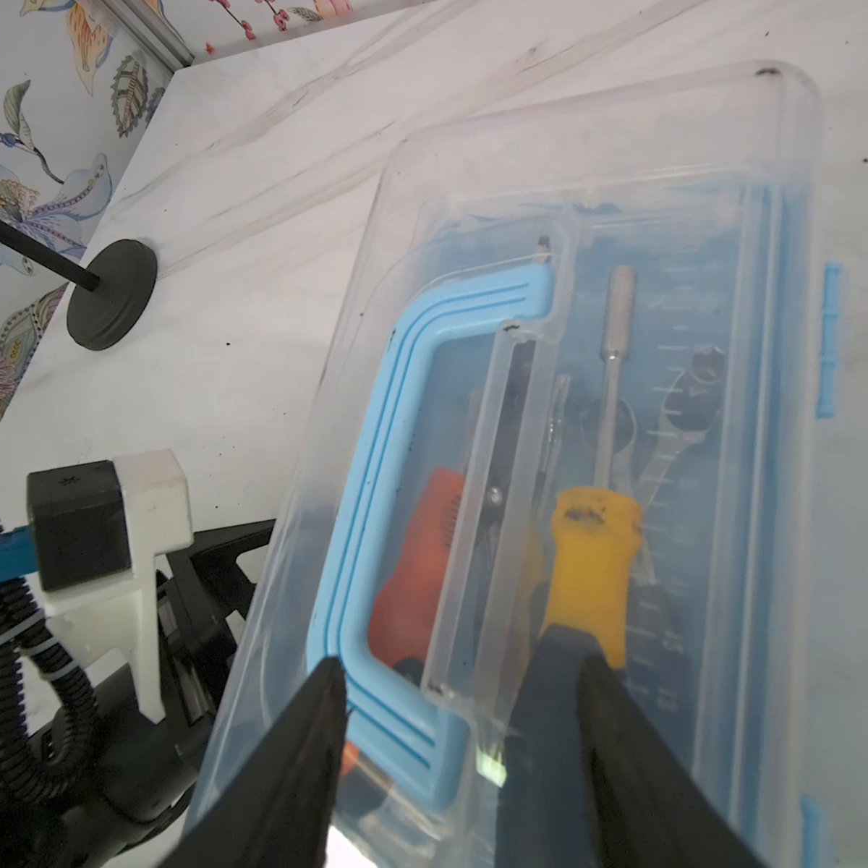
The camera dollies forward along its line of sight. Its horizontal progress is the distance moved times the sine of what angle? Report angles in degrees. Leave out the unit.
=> 33
